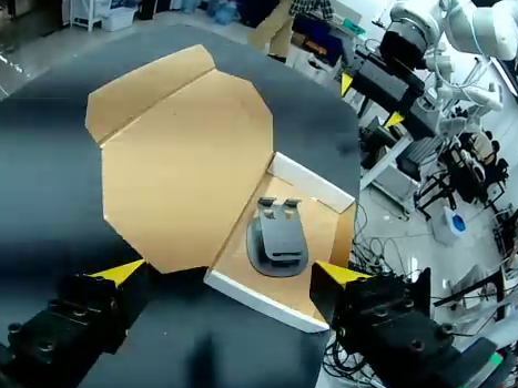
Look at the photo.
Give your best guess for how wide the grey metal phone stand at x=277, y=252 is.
71 millimetres

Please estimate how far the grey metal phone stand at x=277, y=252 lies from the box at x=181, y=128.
167 millimetres

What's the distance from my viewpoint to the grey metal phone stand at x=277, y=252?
251 millimetres

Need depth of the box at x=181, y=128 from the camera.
213 millimetres

